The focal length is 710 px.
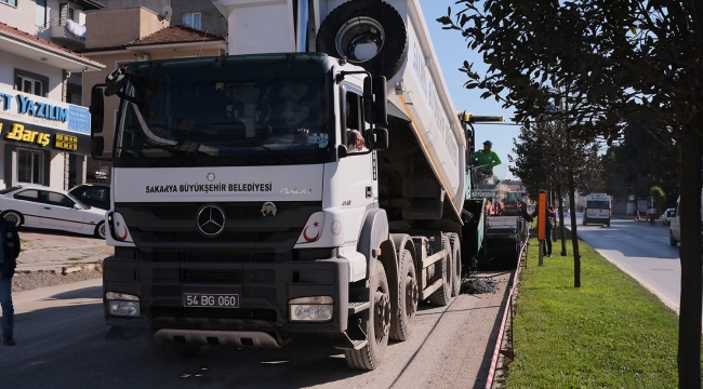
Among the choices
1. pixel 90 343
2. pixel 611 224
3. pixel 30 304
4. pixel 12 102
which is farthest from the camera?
pixel 611 224

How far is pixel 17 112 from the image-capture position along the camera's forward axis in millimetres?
23812

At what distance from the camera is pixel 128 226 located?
6348mm

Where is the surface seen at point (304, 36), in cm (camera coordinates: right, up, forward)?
(-49, 166, 741)

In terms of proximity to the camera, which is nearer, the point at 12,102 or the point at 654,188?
the point at 12,102

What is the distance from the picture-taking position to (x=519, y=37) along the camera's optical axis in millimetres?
4887

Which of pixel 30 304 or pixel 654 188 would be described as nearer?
pixel 30 304

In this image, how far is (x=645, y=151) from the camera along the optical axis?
68750 millimetres

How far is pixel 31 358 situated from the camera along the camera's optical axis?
7.42m

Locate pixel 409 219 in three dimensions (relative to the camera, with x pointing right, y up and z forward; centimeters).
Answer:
(88, -39, 1073)

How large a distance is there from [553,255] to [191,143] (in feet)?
57.6

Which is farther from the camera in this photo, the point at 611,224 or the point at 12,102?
the point at 611,224

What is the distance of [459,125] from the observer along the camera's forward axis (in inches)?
501

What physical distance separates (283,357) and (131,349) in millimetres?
1785

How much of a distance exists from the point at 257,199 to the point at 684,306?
3.41 meters

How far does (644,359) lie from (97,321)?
6951mm

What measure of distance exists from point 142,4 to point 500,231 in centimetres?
4412

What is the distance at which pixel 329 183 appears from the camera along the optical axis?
607 centimetres

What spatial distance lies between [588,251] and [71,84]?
27145 millimetres

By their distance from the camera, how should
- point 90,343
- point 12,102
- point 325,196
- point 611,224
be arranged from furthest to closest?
point 611,224
point 12,102
point 90,343
point 325,196

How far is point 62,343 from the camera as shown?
27.0ft

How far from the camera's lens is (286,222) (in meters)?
6.06

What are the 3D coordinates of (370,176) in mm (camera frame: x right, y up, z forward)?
(192, 181, 7188)
